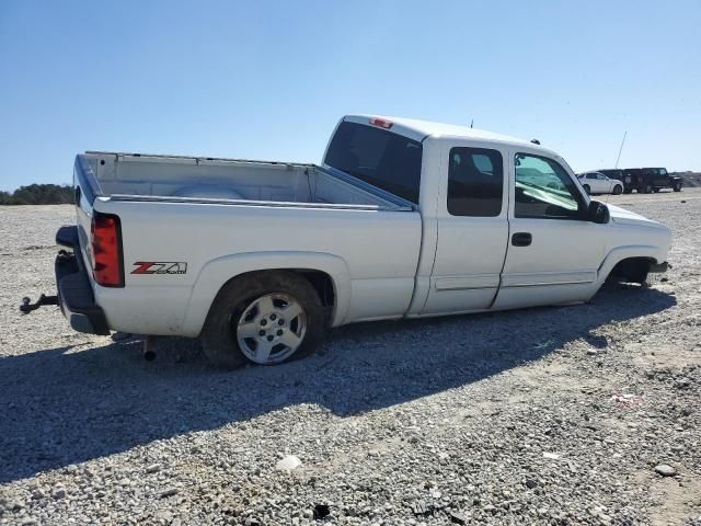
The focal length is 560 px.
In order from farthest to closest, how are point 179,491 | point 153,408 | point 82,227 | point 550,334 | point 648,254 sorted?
point 648,254 > point 550,334 > point 82,227 > point 153,408 > point 179,491

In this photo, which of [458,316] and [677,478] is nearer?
[677,478]

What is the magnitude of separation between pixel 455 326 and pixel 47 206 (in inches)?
660

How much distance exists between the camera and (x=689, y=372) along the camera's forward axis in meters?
4.32

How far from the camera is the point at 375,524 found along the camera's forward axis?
8.29 feet

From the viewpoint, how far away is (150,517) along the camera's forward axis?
253cm

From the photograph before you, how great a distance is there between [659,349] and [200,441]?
3.91 metres

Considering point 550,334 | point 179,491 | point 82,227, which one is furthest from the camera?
point 550,334

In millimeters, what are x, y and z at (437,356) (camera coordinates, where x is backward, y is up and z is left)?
(-4637, -769, -715)

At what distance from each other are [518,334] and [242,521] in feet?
11.1

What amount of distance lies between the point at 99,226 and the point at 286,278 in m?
1.34

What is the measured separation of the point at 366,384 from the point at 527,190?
101 inches

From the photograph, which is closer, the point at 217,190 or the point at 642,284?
the point at 217,190

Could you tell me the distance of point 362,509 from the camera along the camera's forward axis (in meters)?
2.63

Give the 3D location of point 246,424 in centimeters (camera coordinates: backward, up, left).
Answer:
(-342, -98, 63)

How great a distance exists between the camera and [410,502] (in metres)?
2.69

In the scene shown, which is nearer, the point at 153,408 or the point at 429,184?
the point at 153,408

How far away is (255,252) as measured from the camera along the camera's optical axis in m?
3.98

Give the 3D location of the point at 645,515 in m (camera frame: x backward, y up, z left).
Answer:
(-2.68, -1.20, -1.40)

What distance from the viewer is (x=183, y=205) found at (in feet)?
12.2

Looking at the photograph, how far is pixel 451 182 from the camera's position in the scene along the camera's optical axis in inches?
193

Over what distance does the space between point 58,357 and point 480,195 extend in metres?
3.75

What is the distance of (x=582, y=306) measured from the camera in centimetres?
615
